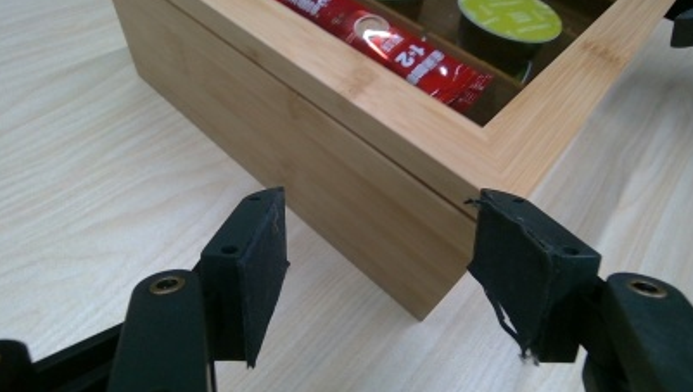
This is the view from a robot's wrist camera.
> Say whether the spot at (512, 196) sits closer to the lens than the spot at (227, 380) does. Reply YES or NO.
YES.
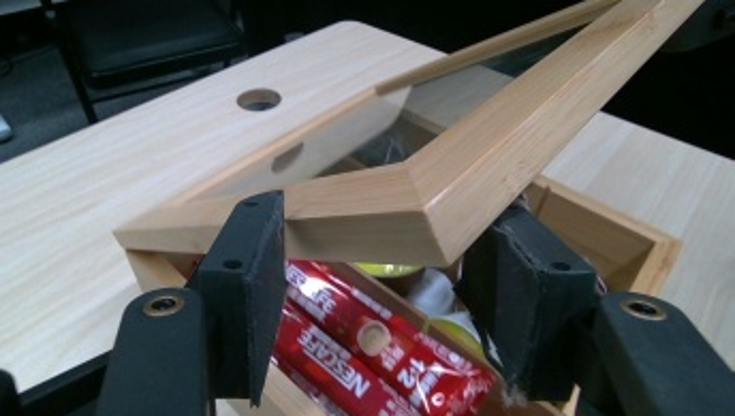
> Say whether the spot at (22, 35) sits closer to the lens than the spot at (396, 212) does. Reply YES or NO.
NO.
